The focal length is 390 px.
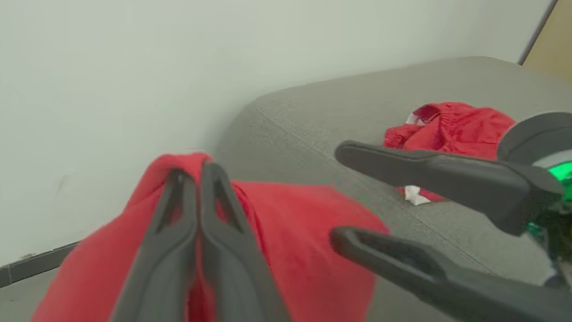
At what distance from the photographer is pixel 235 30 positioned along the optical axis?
0.632 meters

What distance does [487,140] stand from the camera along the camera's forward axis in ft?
1.829

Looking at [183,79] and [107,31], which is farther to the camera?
[183,79]

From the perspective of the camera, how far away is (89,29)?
458 mm

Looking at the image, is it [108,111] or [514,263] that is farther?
[108,111]

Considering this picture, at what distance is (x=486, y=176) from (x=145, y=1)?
480 millimetres

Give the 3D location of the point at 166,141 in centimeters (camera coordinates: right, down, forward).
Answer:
(-20.9, -3.4, 66.3)

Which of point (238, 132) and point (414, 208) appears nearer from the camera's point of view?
point (414, 208)

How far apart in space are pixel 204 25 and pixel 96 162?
0.282m

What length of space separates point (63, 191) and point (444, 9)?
3.340ft

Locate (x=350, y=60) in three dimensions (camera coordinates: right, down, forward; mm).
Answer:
(146, -230, 910)

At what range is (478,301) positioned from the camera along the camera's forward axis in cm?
12.5

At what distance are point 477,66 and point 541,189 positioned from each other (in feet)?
3.399

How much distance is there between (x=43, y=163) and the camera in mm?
519

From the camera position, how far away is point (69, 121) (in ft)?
1.675

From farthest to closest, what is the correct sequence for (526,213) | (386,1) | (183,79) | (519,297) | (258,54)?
(386,1)
(258,54)
(183,79)
(526,213)
(519,297)

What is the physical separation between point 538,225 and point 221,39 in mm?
536

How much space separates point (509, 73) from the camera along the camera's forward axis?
3.590 ft

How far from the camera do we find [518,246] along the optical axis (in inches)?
19.10

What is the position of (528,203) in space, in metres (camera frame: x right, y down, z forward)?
(0.090, 0.015, 0.168)

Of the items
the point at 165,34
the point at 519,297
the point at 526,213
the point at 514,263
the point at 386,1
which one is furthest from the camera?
the point at 386,1

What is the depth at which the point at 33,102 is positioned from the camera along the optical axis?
45.8cm

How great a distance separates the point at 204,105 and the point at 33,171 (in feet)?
0.992
